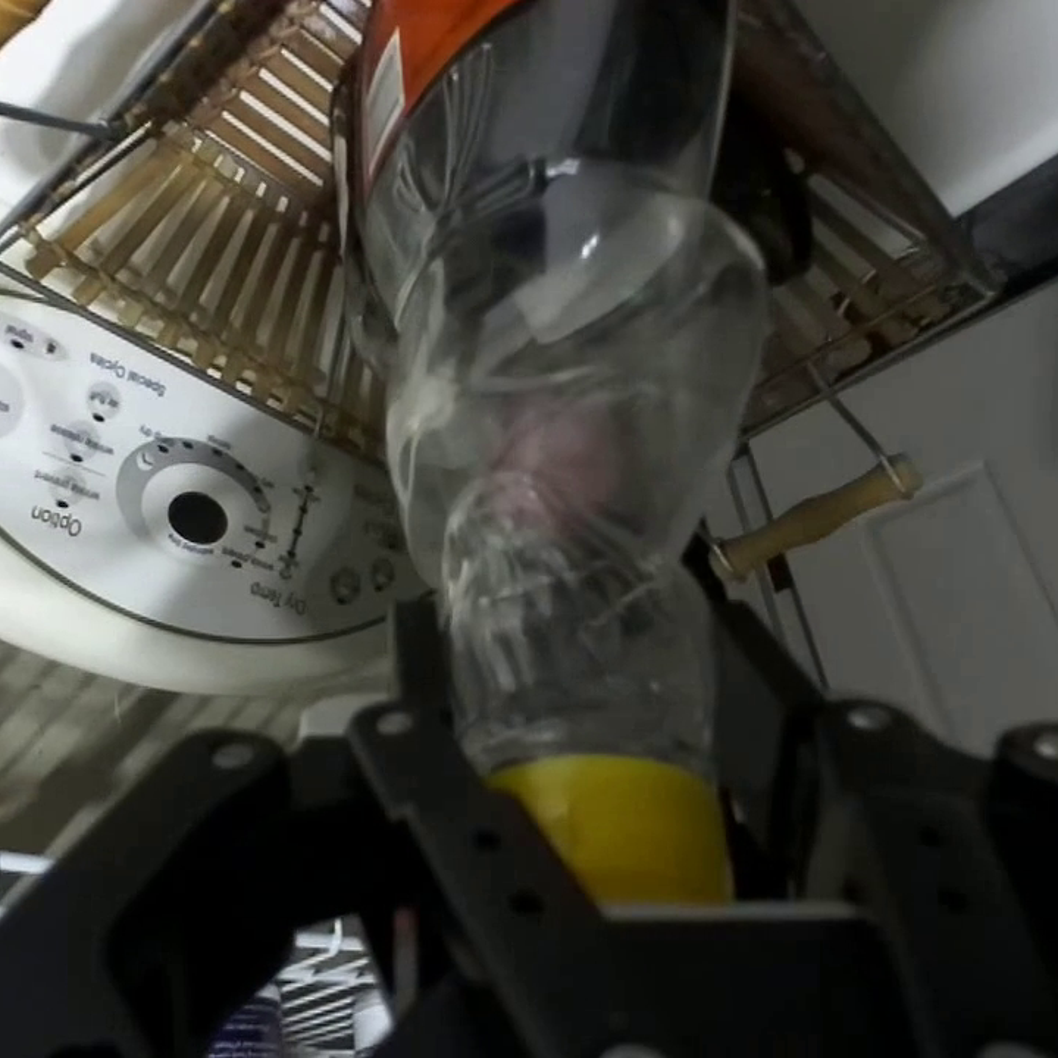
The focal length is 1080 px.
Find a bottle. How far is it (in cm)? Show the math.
Location: (553, 269)
Edges: (388, 462), (733, 437)
Apparent size = sqrt((733 - 388)^2 + (462 - 437)^2) = 346 px
Physical size: about 5.9 cm
Depth = focal length * physical size / apparent size = 1080 * 5.9 / 346 = 18.4 cm
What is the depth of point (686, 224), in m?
0.183
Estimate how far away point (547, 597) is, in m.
0.155
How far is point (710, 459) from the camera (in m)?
0.178
